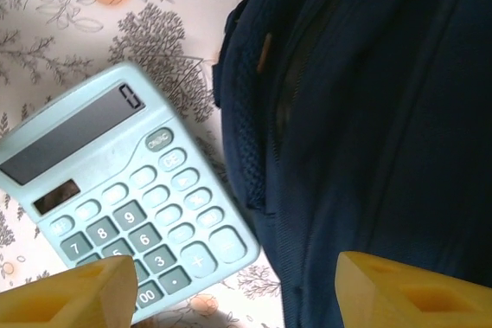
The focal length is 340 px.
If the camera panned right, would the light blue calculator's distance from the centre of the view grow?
yes
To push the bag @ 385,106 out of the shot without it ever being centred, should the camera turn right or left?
left
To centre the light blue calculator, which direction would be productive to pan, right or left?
left
